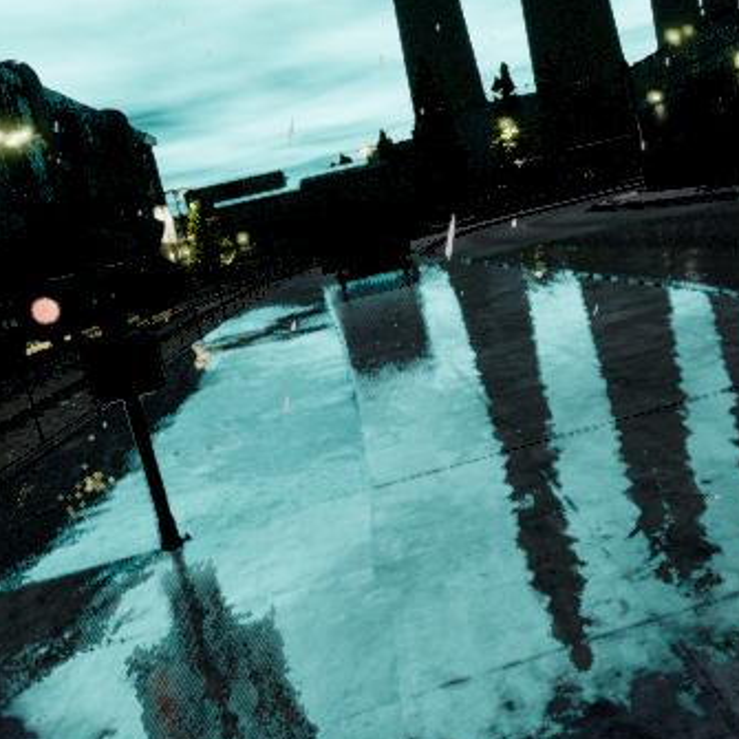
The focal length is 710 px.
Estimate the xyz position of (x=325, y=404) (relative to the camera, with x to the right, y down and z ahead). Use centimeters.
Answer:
(-58, 45, 1071)

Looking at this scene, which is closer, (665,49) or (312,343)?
(312,343)

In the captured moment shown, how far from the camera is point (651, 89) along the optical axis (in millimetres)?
38466

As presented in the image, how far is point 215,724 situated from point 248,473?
191 inches

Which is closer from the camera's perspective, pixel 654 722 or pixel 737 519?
pixel 654 722

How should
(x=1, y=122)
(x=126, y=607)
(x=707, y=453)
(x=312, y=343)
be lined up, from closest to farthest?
(x=707, y=453) < (x=126, y=607) < (x=312, y=343) < (x=1, y=122)

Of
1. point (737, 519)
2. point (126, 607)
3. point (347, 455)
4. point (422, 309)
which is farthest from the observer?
point (422, 309)

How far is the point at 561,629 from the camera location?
3297mm

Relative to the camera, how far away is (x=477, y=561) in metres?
4.11

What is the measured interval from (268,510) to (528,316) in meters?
5.62

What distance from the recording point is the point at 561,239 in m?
27.0

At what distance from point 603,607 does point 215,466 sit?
6026mm

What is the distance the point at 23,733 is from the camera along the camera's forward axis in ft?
12.6

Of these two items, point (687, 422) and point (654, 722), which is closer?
point (654, 722)

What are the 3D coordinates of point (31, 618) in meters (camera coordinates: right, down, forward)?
(-2.13, 1.55, 5.11)

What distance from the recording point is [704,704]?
2.63 metres

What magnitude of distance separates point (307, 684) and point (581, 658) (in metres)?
1.25

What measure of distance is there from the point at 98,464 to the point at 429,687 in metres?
7.36

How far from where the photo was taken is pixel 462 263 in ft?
78.3

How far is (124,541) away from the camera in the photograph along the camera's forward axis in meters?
6.91

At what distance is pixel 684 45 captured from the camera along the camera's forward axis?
33428mm

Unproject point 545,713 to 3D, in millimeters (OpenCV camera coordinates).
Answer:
(696, 1293, 2848)

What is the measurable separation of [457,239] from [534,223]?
19.9ft
